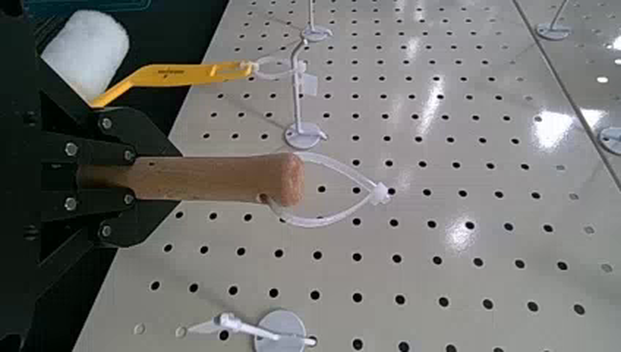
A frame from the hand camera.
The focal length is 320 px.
depth of the point at (374, 101)
[cm] A rough figure will do.
32
Tell me by how much the point at (590, 248) is farther from the camera than the light-brown handle at pixel (205, 178). [cm] A rough figure will do.
12
What's the depth of the point at (298, 236) in this frame, in cm? A rough figure will do.
24
Distance of the point at (412, 84) from the lens, in cm? A rough figure will do.
34
Work out how far the point at (220, 333) is from the camera's viewpoint. [cm] A rough figure will do.
21
Give me the range from the camera to the point at (280, 301). [cm] A rough figure will do.
22
How far away from the viewer does the point at (254, 280) sit, in cm? A rough figure will do.
23
Please estimate how far the point at (374, 101) lies from the light-brown handle at pixel (205, 178). [cm] A rough figure will do.
25
